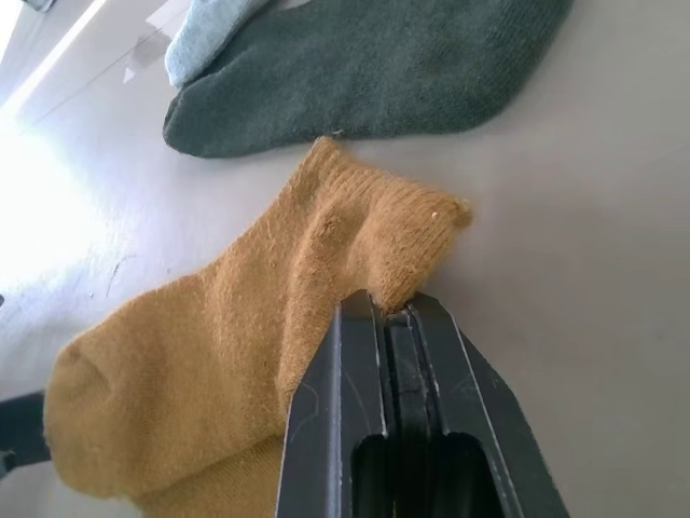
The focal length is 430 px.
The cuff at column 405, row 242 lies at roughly 8.9 centimetres from the camera.
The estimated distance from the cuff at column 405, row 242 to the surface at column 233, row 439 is 7.5 centimetres.
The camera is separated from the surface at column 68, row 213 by 32.5 centimetres.
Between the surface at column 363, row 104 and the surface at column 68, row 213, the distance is 28.0 centimetres.
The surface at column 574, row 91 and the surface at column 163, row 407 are 15.4 centimetres apart.
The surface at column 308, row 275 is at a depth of 11.1 centimetres.
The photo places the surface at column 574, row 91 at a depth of 11.6 centimetres.
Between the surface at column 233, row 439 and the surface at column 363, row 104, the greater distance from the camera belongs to the surface at column 363, row 104.
